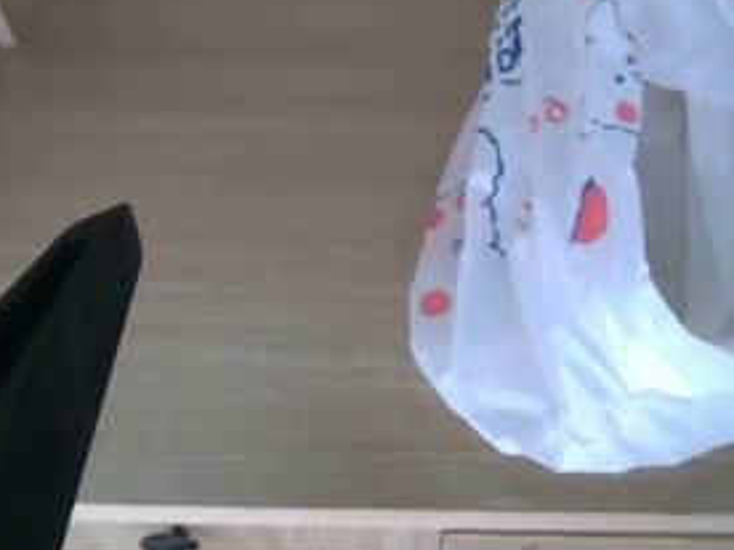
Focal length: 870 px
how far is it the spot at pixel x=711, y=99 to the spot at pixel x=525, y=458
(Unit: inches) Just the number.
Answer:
10.0
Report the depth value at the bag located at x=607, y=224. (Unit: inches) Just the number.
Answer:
14.6
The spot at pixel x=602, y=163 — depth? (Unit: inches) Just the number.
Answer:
14.9
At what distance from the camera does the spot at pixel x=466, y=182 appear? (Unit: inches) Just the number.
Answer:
19.0
